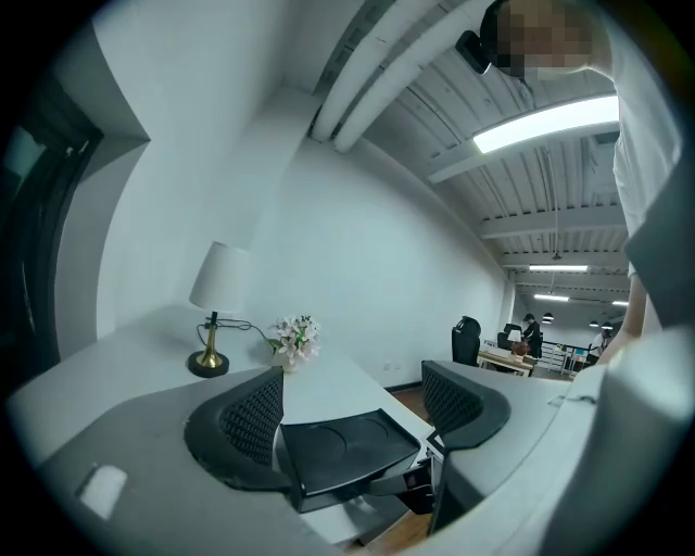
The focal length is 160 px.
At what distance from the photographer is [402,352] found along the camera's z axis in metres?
1.77

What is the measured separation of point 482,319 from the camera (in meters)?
2.78

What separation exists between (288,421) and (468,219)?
3116 mm

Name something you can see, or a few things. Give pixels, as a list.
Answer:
- black tray (344, 442)

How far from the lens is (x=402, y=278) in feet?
5.53

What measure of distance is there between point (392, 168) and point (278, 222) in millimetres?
1338

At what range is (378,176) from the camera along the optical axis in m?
1.49

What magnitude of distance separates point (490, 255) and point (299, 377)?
3.92 meters

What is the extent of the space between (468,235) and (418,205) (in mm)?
1297

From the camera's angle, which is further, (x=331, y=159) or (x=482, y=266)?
(x=482, y=266)

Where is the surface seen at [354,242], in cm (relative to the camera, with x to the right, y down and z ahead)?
(4.0, -31.5, 141.1)

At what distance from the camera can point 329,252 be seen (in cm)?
131.5

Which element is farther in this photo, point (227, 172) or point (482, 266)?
point (482, 266)

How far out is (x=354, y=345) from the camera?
4.830 ft

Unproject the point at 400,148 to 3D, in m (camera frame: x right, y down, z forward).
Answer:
(0.551, -1.438, 1.479)

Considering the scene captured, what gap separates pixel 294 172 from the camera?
3.745 ft

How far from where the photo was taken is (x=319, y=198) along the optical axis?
124.9 cm

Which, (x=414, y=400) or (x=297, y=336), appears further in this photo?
(x=414, y=400)
